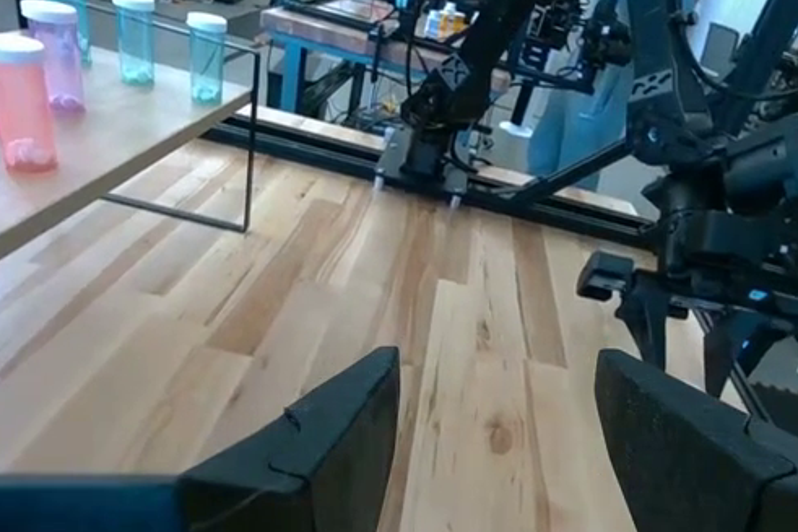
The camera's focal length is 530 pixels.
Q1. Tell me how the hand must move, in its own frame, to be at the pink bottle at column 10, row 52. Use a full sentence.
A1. The hand-frame displacement from the fingertips to the pink bottle at column 10, row 52 is 22.4 cm to the left, 7.3 cm up and 17.2 cm forward.

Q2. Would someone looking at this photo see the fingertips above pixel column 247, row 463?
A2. Yep.

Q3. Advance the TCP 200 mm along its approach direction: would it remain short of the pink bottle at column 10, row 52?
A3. nope

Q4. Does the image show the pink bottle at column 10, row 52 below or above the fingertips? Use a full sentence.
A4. The pink bottle at column 10, row 52 appears above the fingertips in the image.

